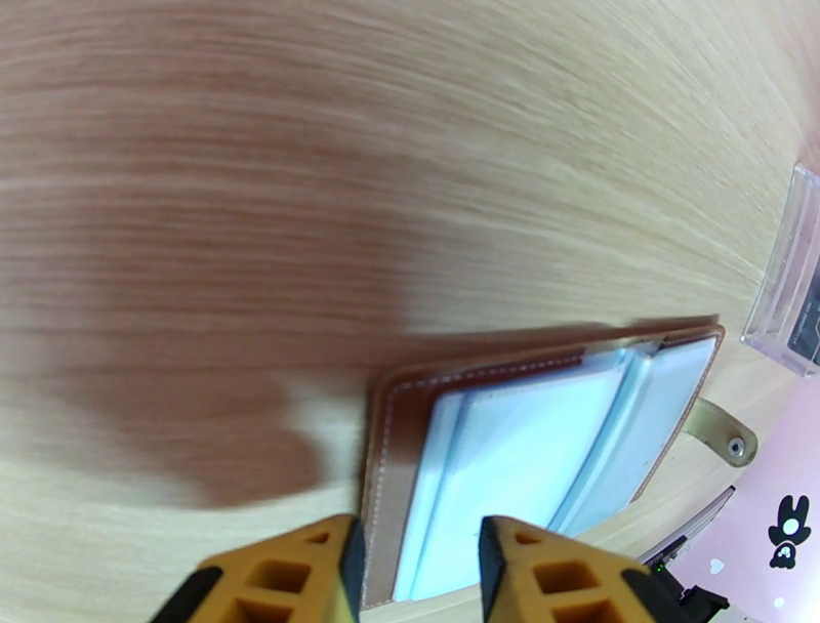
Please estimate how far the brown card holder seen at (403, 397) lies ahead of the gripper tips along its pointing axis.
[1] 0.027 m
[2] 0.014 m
[2] 0.014 m
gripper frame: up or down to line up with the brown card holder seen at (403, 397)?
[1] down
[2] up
[2] up
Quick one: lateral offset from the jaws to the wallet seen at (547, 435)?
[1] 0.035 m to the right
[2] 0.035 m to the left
[1] 0.035 m to the right
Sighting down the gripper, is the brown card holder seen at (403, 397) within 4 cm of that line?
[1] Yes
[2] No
[1] Yes
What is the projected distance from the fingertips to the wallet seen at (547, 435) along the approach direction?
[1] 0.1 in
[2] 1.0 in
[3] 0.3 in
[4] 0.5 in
[2] 1.0 in
